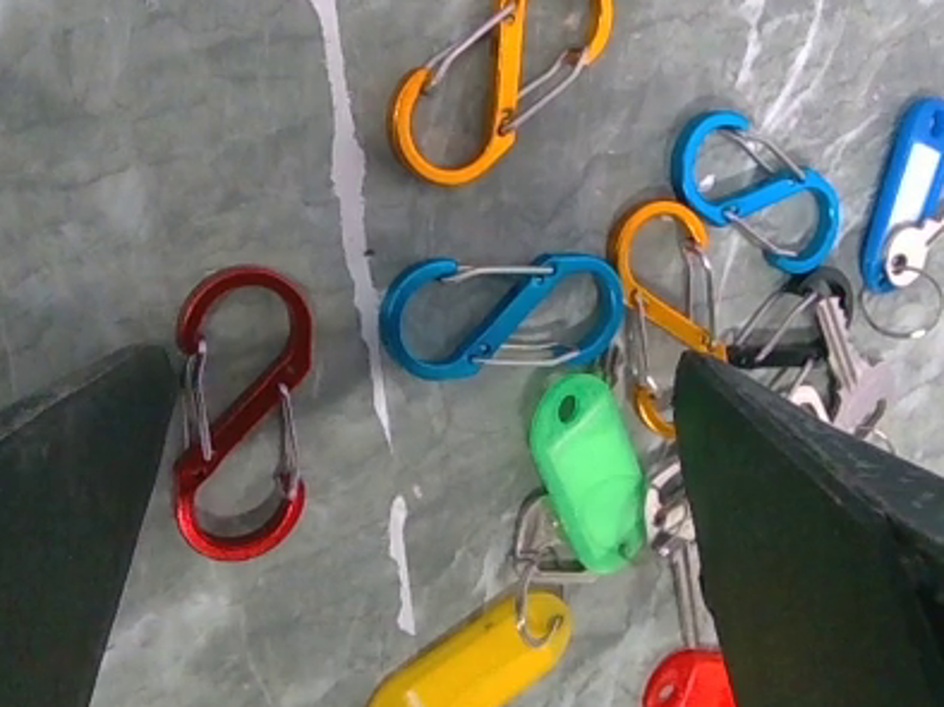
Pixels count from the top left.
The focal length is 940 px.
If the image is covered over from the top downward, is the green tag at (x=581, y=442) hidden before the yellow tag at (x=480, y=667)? yes
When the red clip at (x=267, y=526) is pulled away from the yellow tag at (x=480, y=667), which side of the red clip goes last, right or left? right
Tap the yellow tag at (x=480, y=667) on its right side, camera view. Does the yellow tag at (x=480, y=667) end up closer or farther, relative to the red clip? closer
